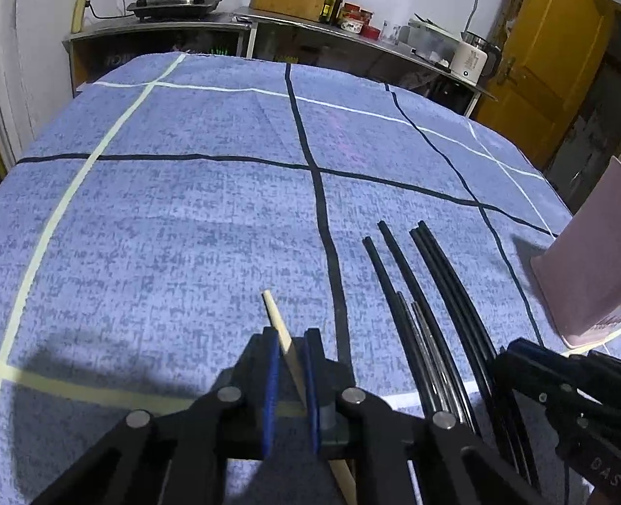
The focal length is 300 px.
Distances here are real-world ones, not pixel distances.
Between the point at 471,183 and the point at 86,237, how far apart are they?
0.34 meters

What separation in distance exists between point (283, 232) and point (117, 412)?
123 mm

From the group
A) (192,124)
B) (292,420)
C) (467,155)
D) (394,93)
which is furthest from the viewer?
(394,93)

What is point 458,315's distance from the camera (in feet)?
0.53

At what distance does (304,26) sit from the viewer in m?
0.82

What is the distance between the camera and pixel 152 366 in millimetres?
100

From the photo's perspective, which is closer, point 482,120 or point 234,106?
point 234,106

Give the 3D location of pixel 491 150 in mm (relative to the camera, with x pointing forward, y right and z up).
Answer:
(421, 315, 177)

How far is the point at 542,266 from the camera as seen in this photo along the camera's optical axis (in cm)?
21.9

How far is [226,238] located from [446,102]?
1.66 metres

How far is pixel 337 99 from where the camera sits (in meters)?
0.33

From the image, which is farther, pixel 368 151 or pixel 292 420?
pixel 368 151

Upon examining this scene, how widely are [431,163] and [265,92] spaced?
193mm

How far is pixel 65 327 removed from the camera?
0.09m

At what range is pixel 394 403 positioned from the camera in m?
0.12

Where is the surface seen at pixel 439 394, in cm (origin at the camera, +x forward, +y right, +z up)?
(12.5, 6.5, -7.0)

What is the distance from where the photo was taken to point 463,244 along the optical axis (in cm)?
20.8

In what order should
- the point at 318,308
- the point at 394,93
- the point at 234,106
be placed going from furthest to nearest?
the point at 394,93
the point at 234,106
the point at 318,308

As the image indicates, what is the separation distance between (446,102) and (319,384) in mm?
1702

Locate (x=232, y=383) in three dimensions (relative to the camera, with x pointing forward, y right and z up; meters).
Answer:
(0.083, -0.023, -0.040)

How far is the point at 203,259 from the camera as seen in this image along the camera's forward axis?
0.455ft

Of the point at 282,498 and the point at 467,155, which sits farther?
the point at 467,155

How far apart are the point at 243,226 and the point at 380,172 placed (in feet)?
0.44
